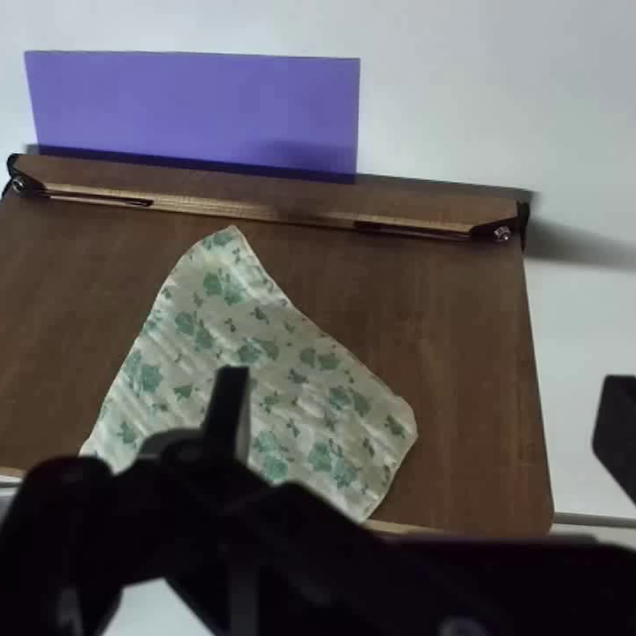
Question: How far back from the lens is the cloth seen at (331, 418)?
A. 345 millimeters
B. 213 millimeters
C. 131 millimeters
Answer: A

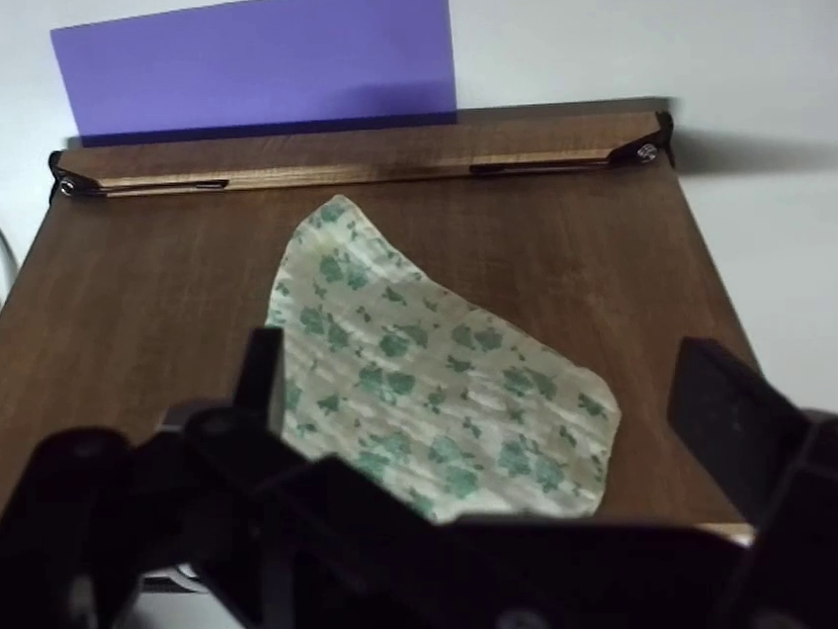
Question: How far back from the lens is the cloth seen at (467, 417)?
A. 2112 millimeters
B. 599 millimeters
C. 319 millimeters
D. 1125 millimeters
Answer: C

